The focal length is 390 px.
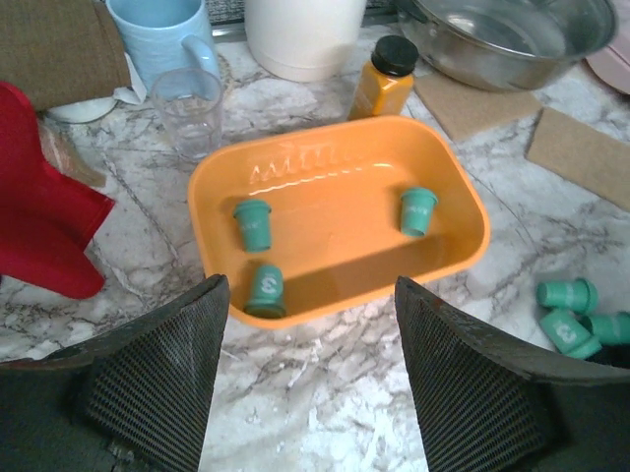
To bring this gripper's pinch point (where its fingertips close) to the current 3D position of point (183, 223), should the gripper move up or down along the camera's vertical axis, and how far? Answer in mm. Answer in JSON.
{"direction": "up", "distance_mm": 31}

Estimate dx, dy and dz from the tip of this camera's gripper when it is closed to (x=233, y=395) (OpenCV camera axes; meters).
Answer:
(-0.059, 0.110, 0.159)

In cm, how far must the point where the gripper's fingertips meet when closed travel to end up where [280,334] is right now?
19.8

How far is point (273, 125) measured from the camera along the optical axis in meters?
0.432

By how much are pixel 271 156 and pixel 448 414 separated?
0.298 meters

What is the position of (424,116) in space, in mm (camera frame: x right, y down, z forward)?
(134, -148, 469)

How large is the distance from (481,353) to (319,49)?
0.415 m

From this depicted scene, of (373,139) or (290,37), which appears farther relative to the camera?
(290,37)

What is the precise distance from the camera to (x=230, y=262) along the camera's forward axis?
35.0 centimetres

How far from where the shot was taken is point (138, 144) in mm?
397

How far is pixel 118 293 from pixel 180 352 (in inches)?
10.50

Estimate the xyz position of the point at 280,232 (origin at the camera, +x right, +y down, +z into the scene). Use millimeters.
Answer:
(-33, -5, 371)

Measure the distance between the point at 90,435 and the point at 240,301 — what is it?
0.905 ft

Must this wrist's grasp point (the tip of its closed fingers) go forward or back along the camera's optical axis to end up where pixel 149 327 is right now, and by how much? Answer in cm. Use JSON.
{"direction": "back", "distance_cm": 5.8}

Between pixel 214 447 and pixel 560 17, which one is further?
pixel 560 17

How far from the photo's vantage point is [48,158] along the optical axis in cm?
35.5

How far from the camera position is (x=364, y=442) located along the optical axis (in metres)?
0.307

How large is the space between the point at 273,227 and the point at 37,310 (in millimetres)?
209

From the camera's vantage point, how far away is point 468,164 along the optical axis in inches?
17.59

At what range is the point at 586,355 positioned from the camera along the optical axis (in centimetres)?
33.5

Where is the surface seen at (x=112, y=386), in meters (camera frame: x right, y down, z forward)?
(-0.036, 0.027, 0.068)

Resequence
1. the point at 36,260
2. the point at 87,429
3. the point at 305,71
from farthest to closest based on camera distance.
1. the point at 305,71
2. the point at 36,260
3. the point at 87,429

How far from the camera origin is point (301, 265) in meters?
0.360

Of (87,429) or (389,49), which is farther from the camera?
(389,49)

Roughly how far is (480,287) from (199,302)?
0.333 m

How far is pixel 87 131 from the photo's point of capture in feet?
1.297

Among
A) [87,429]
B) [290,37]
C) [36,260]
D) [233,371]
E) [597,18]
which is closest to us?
[87,429]
